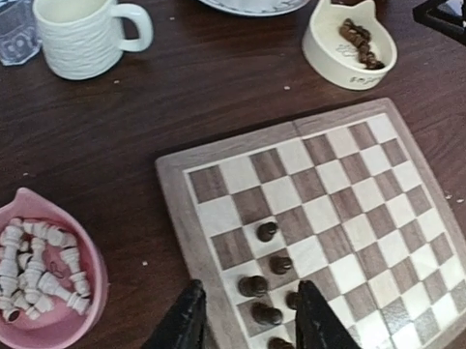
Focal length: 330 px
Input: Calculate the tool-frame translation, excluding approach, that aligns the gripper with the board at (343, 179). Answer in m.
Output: You'd move 0.092 meters right and 0.090 meters down.
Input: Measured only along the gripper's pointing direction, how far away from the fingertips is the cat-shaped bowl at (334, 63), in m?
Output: The cat-shaped bowl at (334, 63) is 0.317 meters ahead.
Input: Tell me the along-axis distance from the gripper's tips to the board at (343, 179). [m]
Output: 0.201 meters from the fingertips.
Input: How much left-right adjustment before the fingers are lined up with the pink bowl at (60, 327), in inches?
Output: Estimate: 6.2 inches left.
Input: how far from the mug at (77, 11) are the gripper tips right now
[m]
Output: 0.371 meters from the fingertips.
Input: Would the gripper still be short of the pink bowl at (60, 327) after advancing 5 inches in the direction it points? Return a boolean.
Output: false
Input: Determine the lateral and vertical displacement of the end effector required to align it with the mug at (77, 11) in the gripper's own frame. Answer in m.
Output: Move 0.208 meters left and 0.074 meters up.
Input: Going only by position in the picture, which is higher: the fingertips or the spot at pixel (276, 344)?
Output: In the picture, the fingertips appear higher than the spot at pixel (276, 344).
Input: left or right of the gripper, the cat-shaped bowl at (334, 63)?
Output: Pretty sure it's right.
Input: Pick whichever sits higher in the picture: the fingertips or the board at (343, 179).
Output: In the picture, the board at (343, 179) appears higher than the fingertips.
